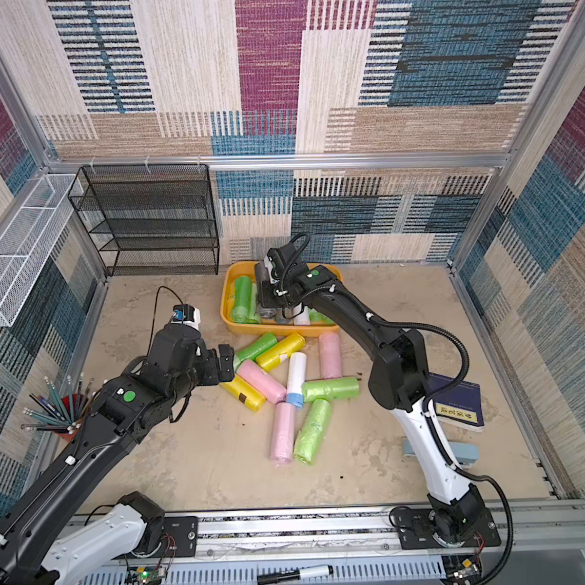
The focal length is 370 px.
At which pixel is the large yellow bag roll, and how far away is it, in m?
(230, 298), 1.094 m
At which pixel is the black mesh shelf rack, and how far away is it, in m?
(146, 215), 1.113 m
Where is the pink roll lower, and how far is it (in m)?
(283, 413), 0.891 m
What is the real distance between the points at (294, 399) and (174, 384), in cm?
42.6
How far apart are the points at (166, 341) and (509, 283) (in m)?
0.948
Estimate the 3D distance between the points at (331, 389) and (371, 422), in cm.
12.6
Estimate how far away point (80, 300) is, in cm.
113.8
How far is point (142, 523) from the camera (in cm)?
62.7
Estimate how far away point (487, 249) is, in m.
1.098
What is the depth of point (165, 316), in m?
1.113
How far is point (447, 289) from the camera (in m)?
1.189
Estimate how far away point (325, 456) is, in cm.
85.4
